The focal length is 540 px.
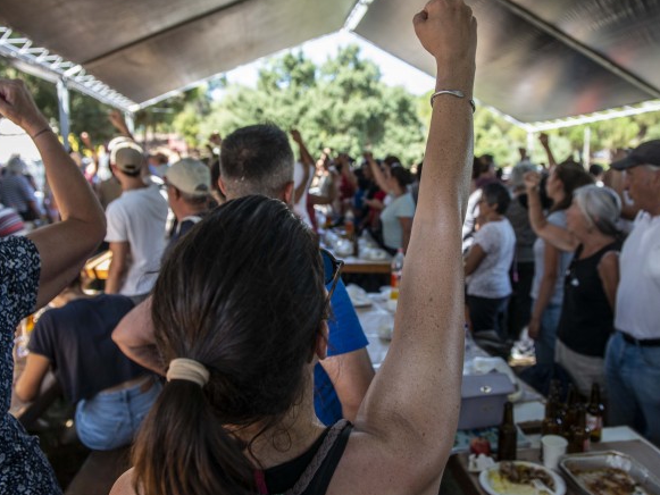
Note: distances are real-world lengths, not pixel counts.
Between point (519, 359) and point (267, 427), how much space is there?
4.85 meters

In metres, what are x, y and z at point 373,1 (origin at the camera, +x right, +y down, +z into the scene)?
(0.75, -4.28, 9.43)

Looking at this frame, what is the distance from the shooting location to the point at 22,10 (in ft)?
18.2

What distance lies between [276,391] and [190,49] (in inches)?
384

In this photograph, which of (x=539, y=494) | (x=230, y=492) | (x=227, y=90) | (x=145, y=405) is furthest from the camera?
(x=227, y=90)

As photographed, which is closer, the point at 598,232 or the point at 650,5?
the point at 598,232

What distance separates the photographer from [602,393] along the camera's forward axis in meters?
3.24

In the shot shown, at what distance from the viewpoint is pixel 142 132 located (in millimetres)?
32597

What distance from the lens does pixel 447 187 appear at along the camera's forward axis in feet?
2.66

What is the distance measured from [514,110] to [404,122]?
1596 cm

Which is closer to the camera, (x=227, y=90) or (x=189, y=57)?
(x=189, y=57)

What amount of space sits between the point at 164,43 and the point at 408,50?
17.3 feet

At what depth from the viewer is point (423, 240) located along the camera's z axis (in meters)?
0.78

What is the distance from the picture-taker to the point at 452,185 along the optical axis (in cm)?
81

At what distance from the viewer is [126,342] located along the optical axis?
1.72 m

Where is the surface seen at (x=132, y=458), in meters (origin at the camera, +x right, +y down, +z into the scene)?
(-0.26, 0.28, 0.71)

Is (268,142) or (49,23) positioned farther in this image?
(49,23)

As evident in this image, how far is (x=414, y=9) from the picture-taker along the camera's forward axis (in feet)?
29.1

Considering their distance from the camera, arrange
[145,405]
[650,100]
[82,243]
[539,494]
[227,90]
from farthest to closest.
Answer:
[227,90] → [650,100] → [145,405] → [539,494] → [82,243]

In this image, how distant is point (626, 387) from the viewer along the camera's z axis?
294cm

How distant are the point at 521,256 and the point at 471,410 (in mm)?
3529

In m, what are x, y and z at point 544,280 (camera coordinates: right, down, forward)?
(1.55, 0.24, 3.89)

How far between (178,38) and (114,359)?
7140 mm
